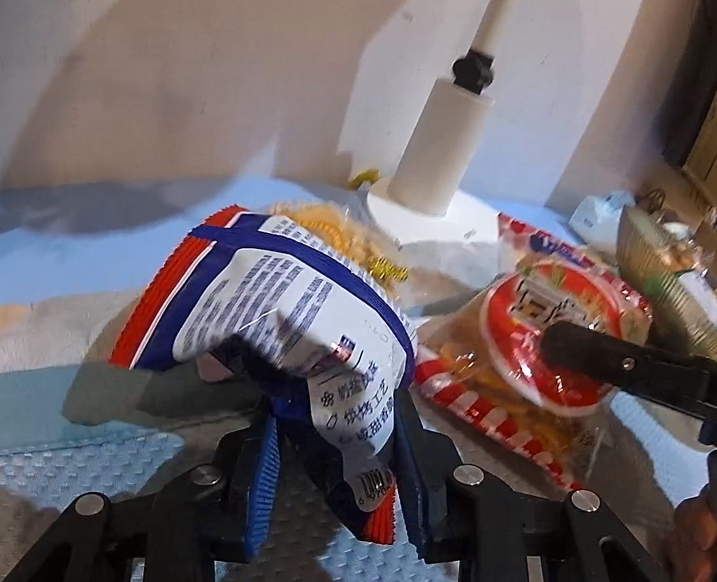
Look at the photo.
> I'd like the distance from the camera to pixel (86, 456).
roughly 10.6cm
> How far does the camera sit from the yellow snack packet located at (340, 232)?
roughly 19.4cm
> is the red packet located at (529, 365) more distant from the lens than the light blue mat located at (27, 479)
yes
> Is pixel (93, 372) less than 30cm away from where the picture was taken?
yes
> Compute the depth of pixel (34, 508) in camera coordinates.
roughly 8.3cm
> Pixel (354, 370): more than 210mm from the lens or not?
no
